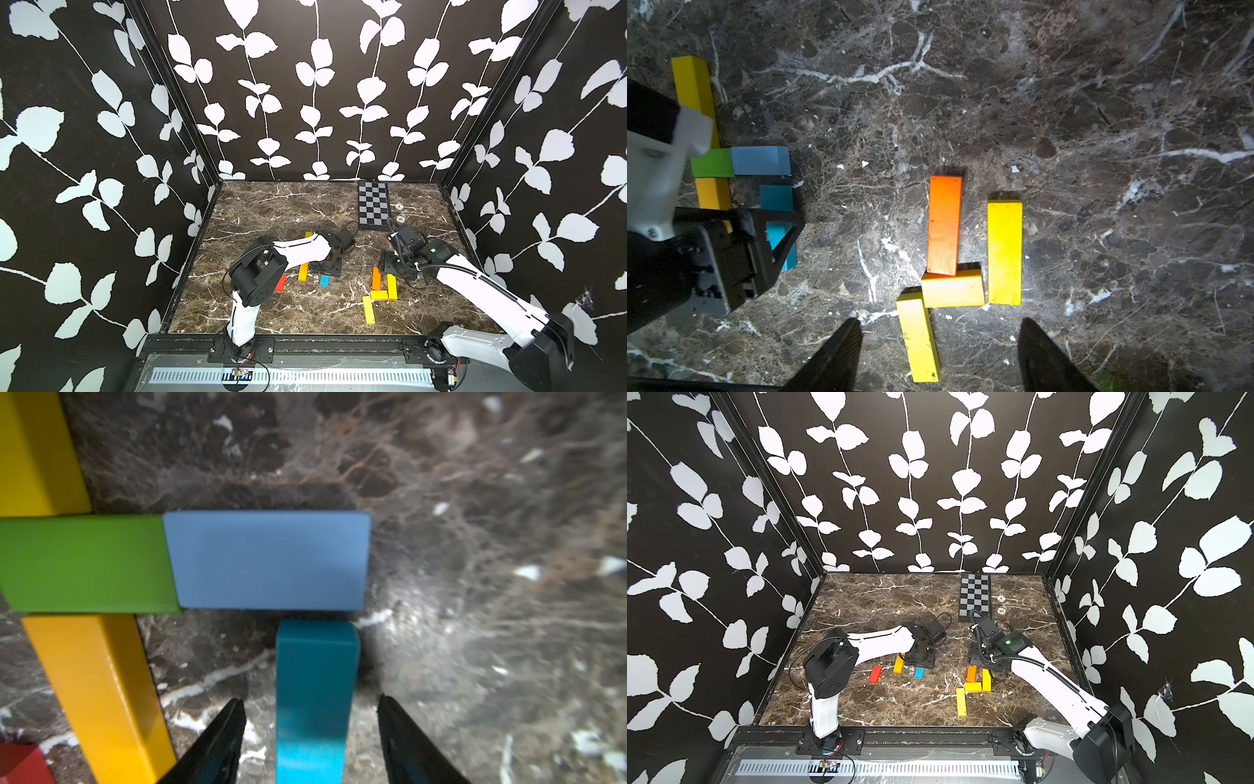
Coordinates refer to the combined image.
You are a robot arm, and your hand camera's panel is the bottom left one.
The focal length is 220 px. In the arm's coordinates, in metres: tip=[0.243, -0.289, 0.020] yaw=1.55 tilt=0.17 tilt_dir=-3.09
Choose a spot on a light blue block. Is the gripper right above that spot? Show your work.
Light blue block: pixel (317, 680)
Spot straight below the gripper: (308, 706)
Gap right in the picture ≈ 0.005 m
Gap up in the picture ≈ 0.023 m
Picture right, in the arm's axes = (cos(yaw), sin(yaw)) = (cos(1.55), sin(1.55)) = (0.021, 1.000)
Picture up, in the arm's axes = (-sin(yaw), cos(yaw)) = (-1.000, 0.021)
Move = gap right × picture right + gap up × picture up = 0.005 × (0.021, 1.000) + 0.023 × (-1.000, 0.021) = (-0.023, 0.005) m
Target = tip + move = (0.243, -0.289) + (-0.023, 0.005) = (0.220, -0.284) m
Distance to move = √((-0.023)² + 0.005²) = 0.024 m
Lined up (within 0.02 m)? 0.024 ≥ 0.02, so no
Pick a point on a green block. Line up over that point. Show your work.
Green block: pixel (85, 563)
Spot straight below the gripper: (308, 706)
Gap right in the picture ≈ -0.069 m
Gap up in the picture ≈ 0.062 m
Picture right, in the arm's axes = (cos(yaw), sin(yaw)) = (cos(1.55), sin(1.55)) = (0.021, 1.000)
Picture up, in the arm's axes = (-sin(yaw), cos(yaw)) = (-1.000, 0.021)
Move = gap right × picture right + gap up × picture up = -0.069 × (0.021, 1.000) + 0.062 × (-1.000, 0.021) = (-0.063, -0.068) m
Target = tip + move = (0.243, -0.289) + (-0.063, -0.068) = (0.180, -0.357) m
Distance to move = √((-0.063)² + (-0.068)²) = 0.093 m
Lined up already (within 0.02 m)? 0.093 ≥ 0.02, so no
